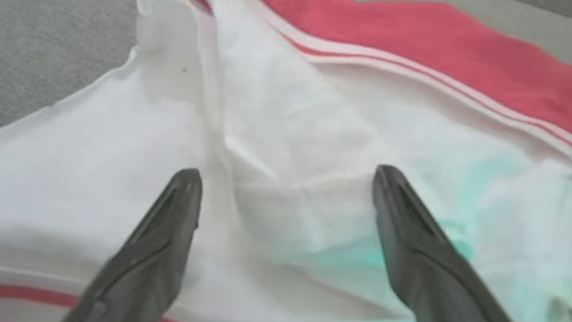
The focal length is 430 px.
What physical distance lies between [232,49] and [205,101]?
0.018m

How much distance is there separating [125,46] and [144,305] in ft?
0.493

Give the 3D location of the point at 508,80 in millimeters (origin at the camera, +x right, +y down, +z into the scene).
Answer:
(78, -28, 148)

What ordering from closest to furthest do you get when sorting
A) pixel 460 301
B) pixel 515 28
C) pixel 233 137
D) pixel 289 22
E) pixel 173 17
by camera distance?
pixel 460 301 → pixel 233 137 → pixel 173 17 → pixel 289 22 → pixel 515 28

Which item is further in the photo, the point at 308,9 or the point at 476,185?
the point at 308,9

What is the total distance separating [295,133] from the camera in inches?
4.60

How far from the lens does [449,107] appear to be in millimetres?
136

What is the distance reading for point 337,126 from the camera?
0.121 metres

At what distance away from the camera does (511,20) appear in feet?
0.792

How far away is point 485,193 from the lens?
0.120 meters

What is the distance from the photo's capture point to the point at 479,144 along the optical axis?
0.420ft

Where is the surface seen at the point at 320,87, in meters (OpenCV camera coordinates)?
(0.010, -0.022, 0.127)

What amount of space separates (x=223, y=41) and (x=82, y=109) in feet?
0.165

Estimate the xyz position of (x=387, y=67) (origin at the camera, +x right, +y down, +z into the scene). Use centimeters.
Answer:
(3.4, -3.2, 14.3)

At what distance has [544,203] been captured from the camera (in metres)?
0.114

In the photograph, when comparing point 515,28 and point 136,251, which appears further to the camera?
point 515,28

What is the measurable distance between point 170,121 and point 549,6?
14.80 inches

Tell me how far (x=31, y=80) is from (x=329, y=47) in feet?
0.418

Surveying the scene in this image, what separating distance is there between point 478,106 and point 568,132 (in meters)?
0.027

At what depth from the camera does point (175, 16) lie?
143mm

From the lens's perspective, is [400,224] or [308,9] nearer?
[400,224]

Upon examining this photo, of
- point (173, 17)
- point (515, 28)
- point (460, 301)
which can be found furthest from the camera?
point (515, 28)

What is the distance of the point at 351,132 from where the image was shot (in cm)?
12.1
